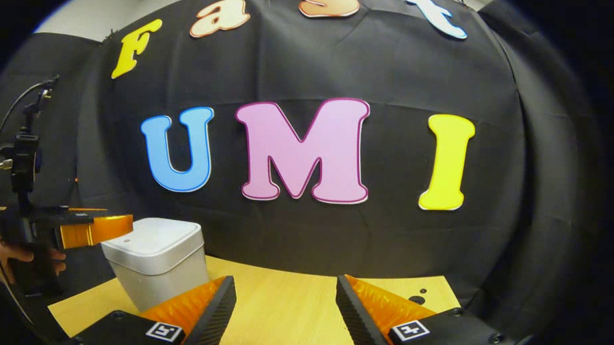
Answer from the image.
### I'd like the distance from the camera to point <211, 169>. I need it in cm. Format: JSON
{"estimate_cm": 62}

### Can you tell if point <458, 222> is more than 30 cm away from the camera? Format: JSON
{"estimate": true}

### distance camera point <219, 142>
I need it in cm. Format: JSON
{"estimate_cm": 60}

